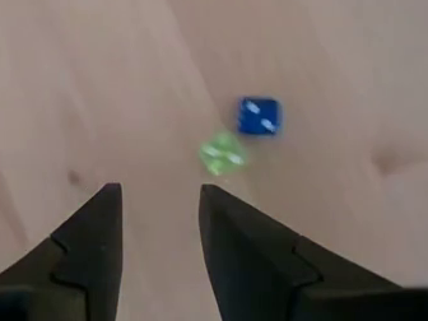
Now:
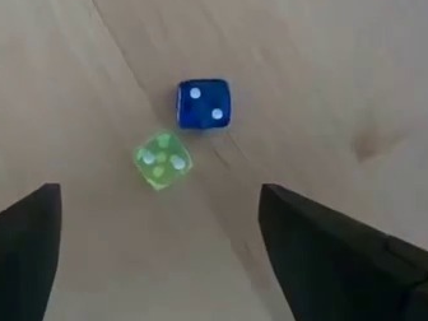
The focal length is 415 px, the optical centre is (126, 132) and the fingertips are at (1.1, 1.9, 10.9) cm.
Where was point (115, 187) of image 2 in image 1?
[182, 172]
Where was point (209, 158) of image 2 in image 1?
[260, 157]
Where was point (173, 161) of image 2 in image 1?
[231, 156]
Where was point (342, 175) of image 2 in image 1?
[366, 183]
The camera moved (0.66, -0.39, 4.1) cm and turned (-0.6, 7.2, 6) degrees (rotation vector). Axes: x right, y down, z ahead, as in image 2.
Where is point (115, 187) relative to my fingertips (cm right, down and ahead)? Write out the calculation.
Same point in image 1: (182, 172)
Lens distortion: small
Corrected for the turn = (182, 172) rotated by (0.6, -7.2, -6) degrees = (133, 164)
Shift in y = 164 - 187 = -23 px
Pixels from centre = 164 - 132 = 32 px
Depth = (focal length · move down - pixels from centre · move ahead) / shift = (415 · (-0.39) - 32 · 4.1) / (-23) = (-161.85 - 131.2) / (-23) = -293.05 / (-23) = 12.7 cm
Right of the camera = (x - centre x) · depth / focal length = (115 - 126) · 12.7 / 415 = -0.3 cm
Down from the camera = (y - centre y) · depth / focal length = (187 - 132) · 12.7 / 415 = 1.7 cm
From the fingertips = (right, down, depth) - fingertips = (-0.3, 1.7, 12.7) - (1.1, 1.9, 10.9) = (-1.4, -0.2, 1.8) cm
Would closing now pinch that exact spot? no
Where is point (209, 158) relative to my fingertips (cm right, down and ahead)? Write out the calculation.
Same point in image 1: (260, 157)
Lens distortion: small
Corrected for the turn = (260, 157) rotated by (0.6, -7.2, -6) degrees = (206, 141)
Shift in y = 141 - 158 = -17 px
Pixels from centre = 141 - 132 = 9 px
Depth = (focal length · move down - pixels from centre · move ahead) / shift = (415 · (-0.39) - 9 · 4.1) / (-17) = (-161.85 - 36.9) / (-17) = -198.75 / (-17) = 11.7 cm
Right of the camera = (x - centre x) · depth / focal length = (209 - 126) · 11.7 / 415 = 2.3 cm
Down from the camera = (y - centre y) · depth / focal length = (158 - 132) · 11.7 / 415 = 0.7 cm
From the fingertips = (right, down, depth) - fingertips = (2.3, 0.7, 11.7) - (1.1, 1.9, 10.9) = (1.2, -1.2, 0.8) cm
Would closing now pinch that exact spot? maybe
